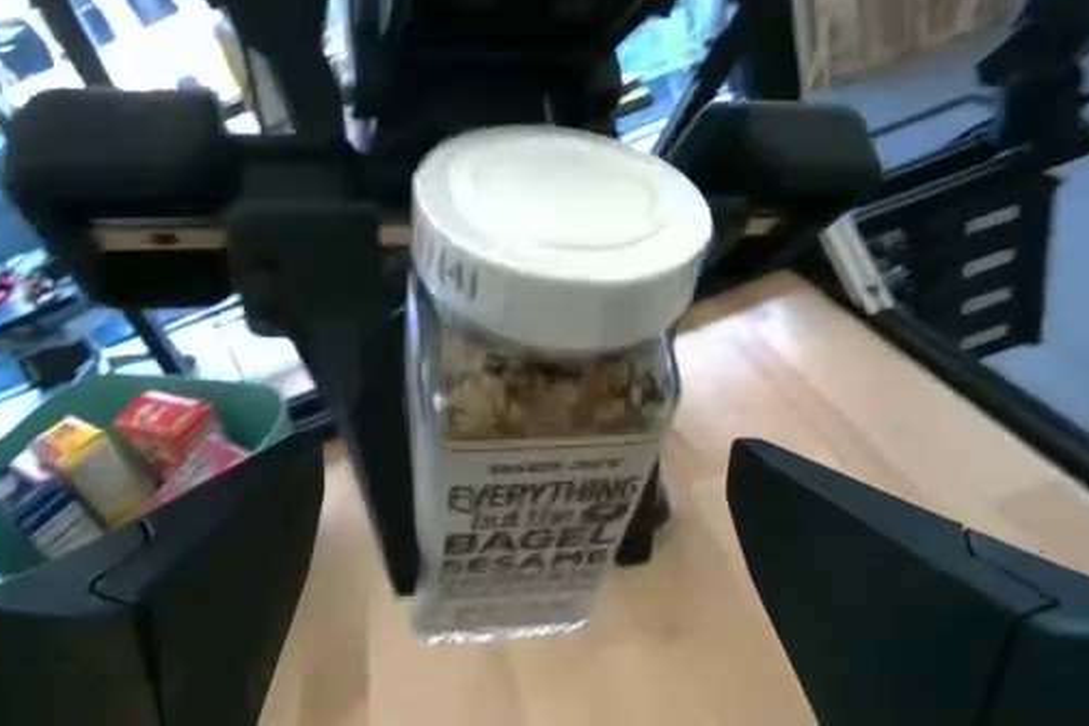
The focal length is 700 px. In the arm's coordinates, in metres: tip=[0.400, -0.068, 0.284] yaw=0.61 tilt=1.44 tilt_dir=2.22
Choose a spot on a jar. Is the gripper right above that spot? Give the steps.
Jar: at (549, 381)
Where the gripper would land: (522, 465)
Gap right in the image: about 0.009 m
Gap up in the image: about 0.004 m
Image right, in the arm's axes = (cos(yaw), sin(yaw)) = (cos(0.61), sin(0.61)) = (0.820, 0.573)
Image up, in the arm's axes = (-sin(yaw), cos(yaw)) = (-0.573, 0.820)
Move = gap right * image right + gap up * image up = 0.009 * (0.820, 0.573) + 0.004 * (-0.573, 0.820) = (0.005, 0.008) m
Target = tip + move = (0.400, -0.068) + (0.005, 0.008) = (0.405, -0.060) m
Length of the move = sqrt(0.005^2 + 0.008^2) = 0.009 m
Lined up (within 0.02 m)? 0.009 < 0.02, so yes
